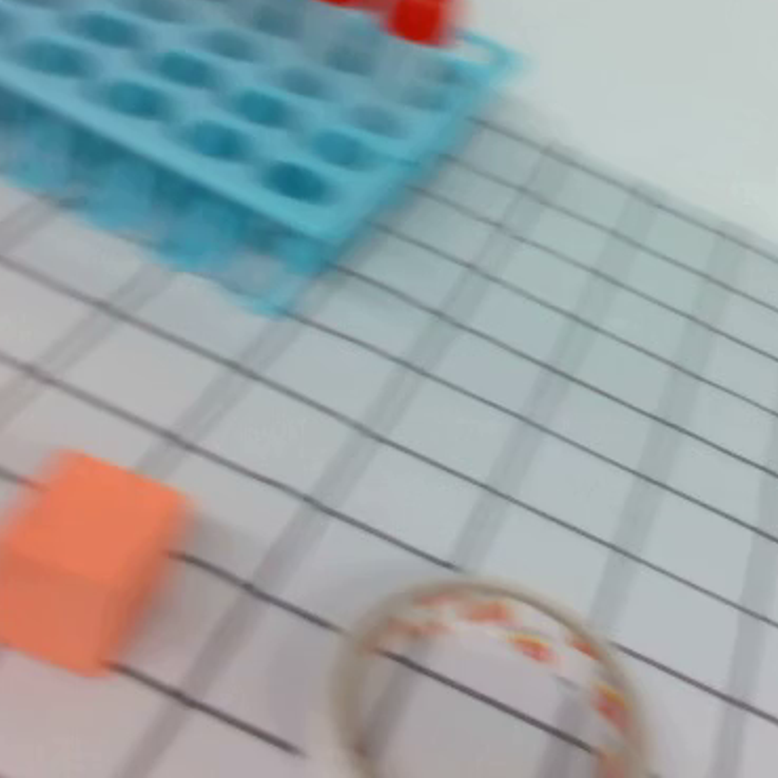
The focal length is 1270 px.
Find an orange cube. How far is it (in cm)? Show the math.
Position in the image: (83, 557)
Endpoints: (35, 658), (117, 466)
Span in the image = √((117 - 35)² + (658 - 466)²) = 209 px
True span ≈ 5.2 cm
Distance = focal length × true span / span in the image = 1270 × 5.2 / 209 = 31.6 cm
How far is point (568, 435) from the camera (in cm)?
47.8
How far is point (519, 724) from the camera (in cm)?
37.2
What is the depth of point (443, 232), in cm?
55.0
